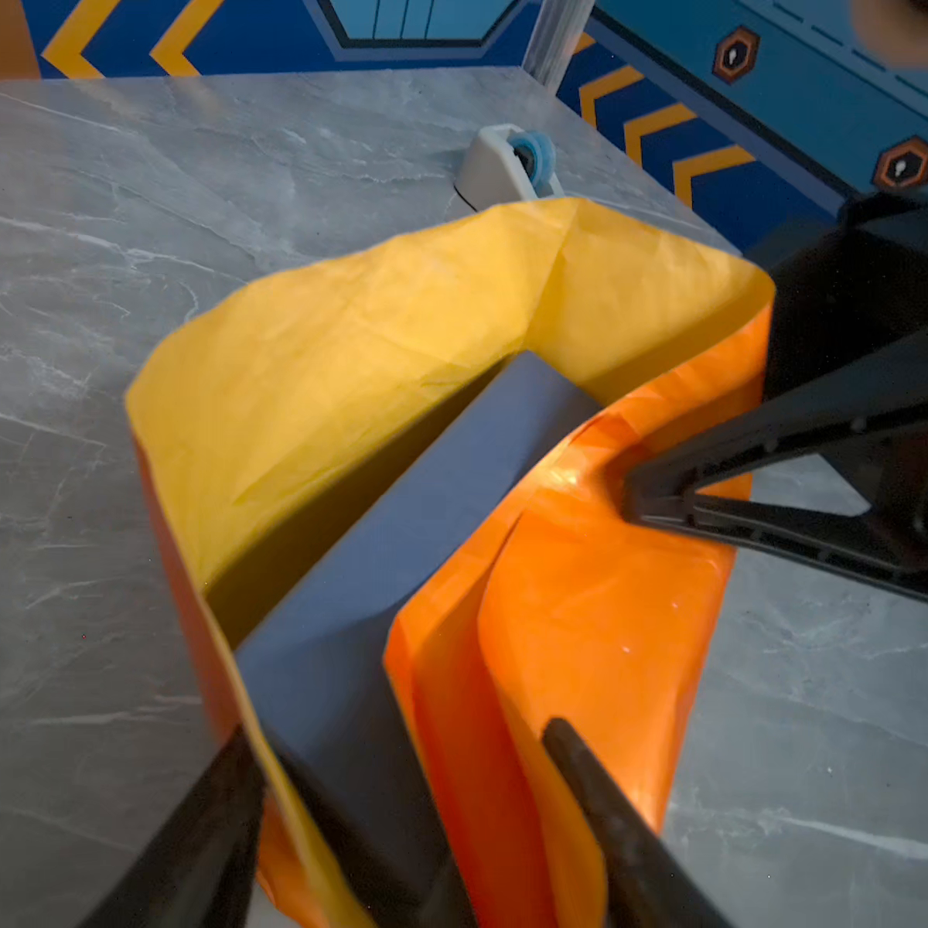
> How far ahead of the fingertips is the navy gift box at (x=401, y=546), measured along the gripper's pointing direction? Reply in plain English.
Along the gripper's pointing direction, the navy gift box at (x=401, y=546) lies ahead of the fingertips by 1.4 in.
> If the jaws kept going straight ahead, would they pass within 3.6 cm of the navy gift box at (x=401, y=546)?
yes
